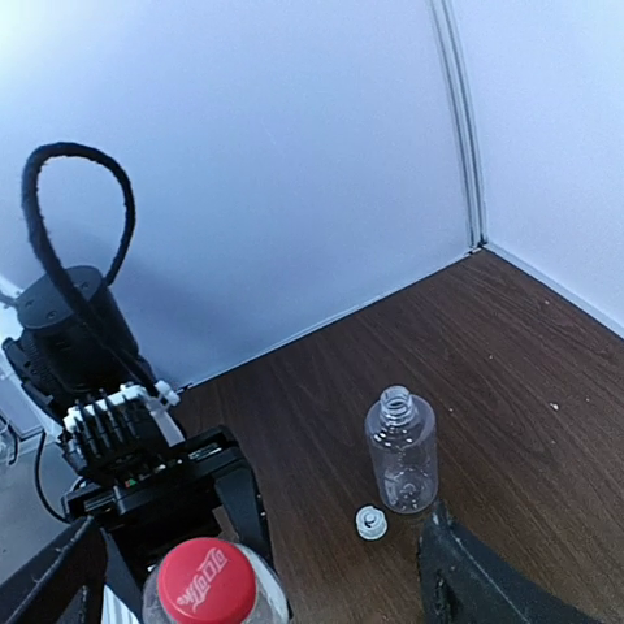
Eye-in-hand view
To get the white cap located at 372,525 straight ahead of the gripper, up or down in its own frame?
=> down
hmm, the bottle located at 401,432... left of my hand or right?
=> right
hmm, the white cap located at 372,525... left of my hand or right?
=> right
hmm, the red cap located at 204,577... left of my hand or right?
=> left
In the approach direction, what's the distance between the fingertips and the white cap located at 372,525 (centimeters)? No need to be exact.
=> 23 cm
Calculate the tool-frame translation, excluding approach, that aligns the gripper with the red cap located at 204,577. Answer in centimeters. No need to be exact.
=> 2 cm left, then 3 cm down
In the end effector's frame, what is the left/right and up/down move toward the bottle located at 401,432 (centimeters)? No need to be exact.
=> 13 cm right, then 16 cm down
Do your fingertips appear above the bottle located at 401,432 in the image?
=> no
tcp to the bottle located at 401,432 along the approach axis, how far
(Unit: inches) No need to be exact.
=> 9 in
